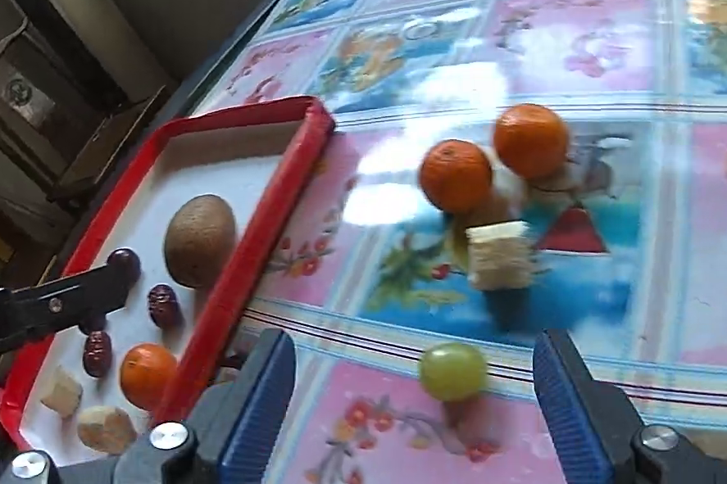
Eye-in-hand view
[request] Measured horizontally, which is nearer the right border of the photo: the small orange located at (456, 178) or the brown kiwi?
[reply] the small orange
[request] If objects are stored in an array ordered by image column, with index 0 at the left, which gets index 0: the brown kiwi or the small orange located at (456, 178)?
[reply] the brown kiwi
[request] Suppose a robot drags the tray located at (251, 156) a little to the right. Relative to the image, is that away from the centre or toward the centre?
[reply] toward the centre
